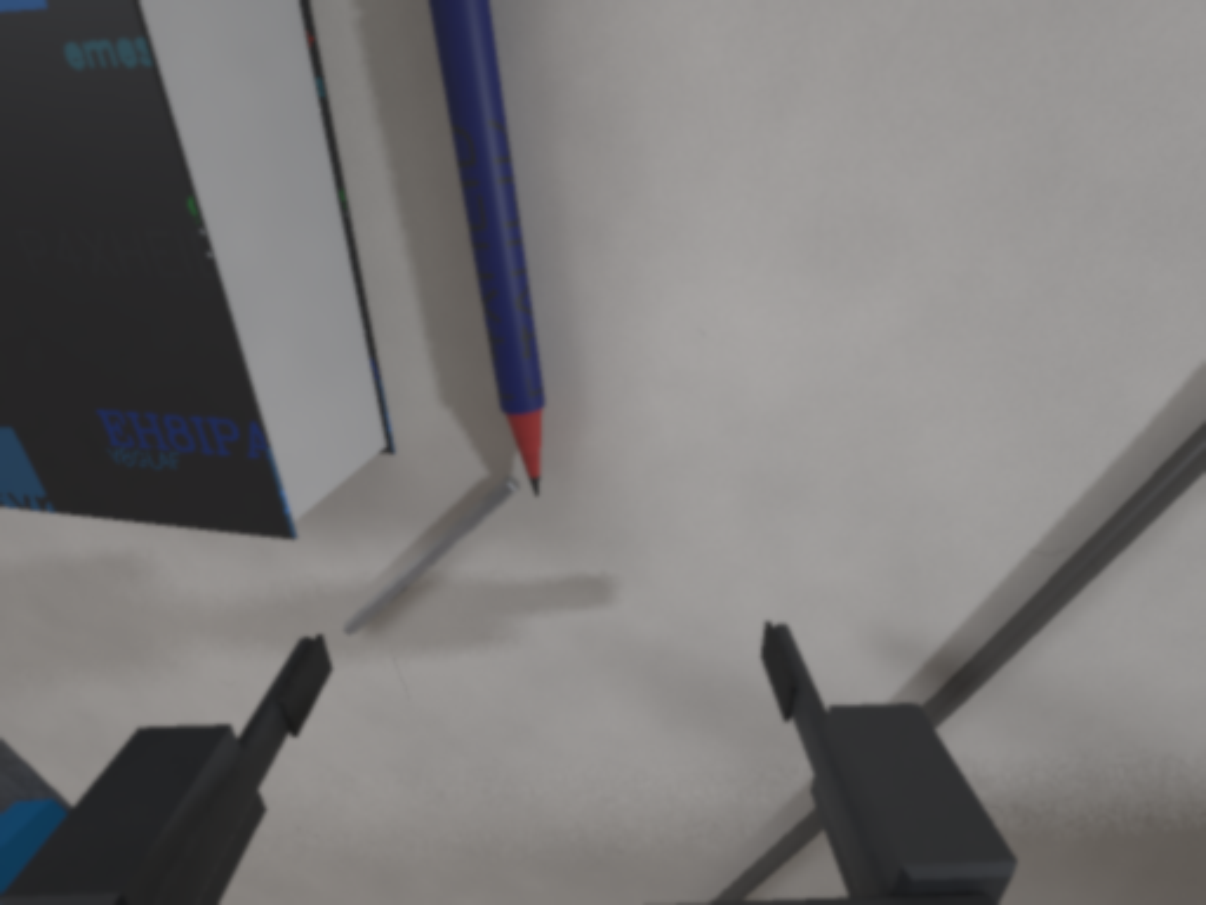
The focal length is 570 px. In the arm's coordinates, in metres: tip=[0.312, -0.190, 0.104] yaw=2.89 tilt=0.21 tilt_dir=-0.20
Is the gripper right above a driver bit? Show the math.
Driver bit: at (434, 552)
Going straight down, the gripper lands at: (579, 558)
Gap right in the image ≈ -0.035 m
Gap up in the image ≈ 0.000 m
Image right, in the arm's axes = (cos(yaw), sin(yaw)) = (cos(2.89), sin(2.89)) = (-0.969, 0.249)
Image up, in the arm's axes = (-sin(yaw), cos(yaw)) = (-0.249, -0.969)
Move = gap right × image right + gap up × image up = -0.035 × (-0.969, 0.249) + 0.000 × (-0.249, -0.969) = (0.034, -0.009) m
New position = tip + move = (0.312, -0.190) + (0.034, -0.009) = (0.346, -0.199) m
Length of the move = √(0.034² + (-0.009)²) = 0.035 m
Lined up (within 0.02 m)? 0.035 ≥ 0.02, so no
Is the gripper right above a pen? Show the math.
Pen: at (493, 215)
Going straight down, the gripper lands at: (579, 558)
Gap right in the image ≈ -0.010 m
Gap up in the image ≈ 0.076 m
Image right, in the arm's axes = (cos(yaw), sin(yaw)) = (cos(2.89), sin(2.89)) = (-0.969, 0.249)
Image up, in the arm's axes = (-sin(yaw), cos(yaw)) = (-0.249, -0.969)
Move = gap right × image right + gap up × image up = -0.010 × (-0.969, 0.249) + 0.076 × (-0.249, -0.969) = (-0.009, -0.076) m
New position = tip + move = (0.312, -0.190) + (-0.009, -0.076) = (0.303, -0.266) m
Length of the move = √((-0.009)² + (-0.076)²) = 0.077 m
Lined up (within 0.02 m)? 0.077 ≥ 0.02, so no
